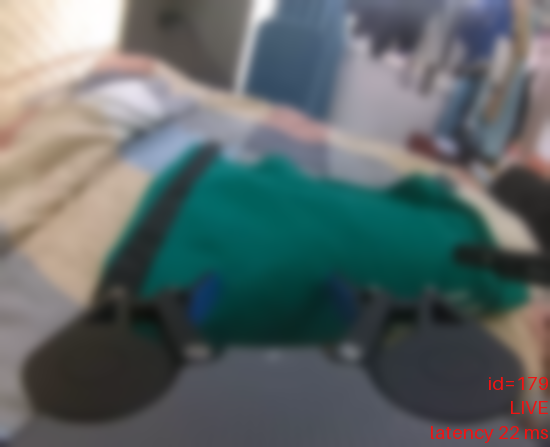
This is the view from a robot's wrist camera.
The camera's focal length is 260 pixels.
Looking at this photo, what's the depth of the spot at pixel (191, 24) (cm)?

101.1

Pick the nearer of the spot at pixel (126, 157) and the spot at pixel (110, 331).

spot at pixel (110, 331)

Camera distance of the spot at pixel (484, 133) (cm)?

123.9

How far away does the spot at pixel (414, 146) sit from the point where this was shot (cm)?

206.5

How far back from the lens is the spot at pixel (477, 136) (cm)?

142.2

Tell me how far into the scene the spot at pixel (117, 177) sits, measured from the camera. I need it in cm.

35.5

